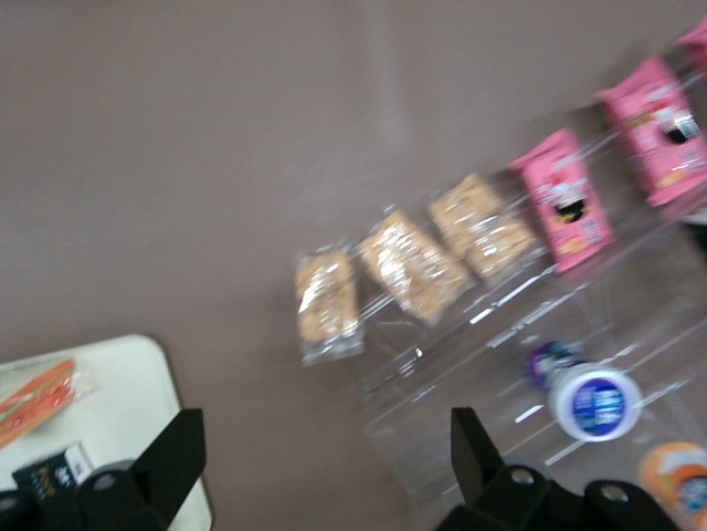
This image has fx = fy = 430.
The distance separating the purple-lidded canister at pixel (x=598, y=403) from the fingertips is 24.2 centimetres.
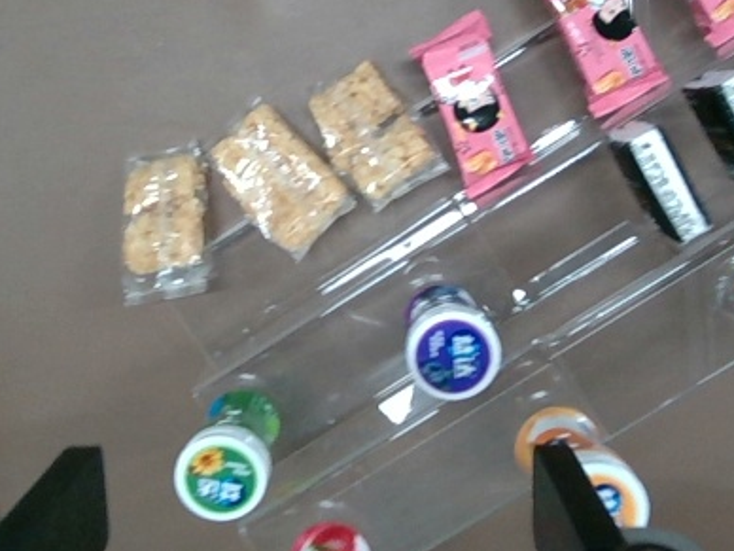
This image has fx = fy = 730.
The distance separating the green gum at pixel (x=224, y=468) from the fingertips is 31.2 centimetres.
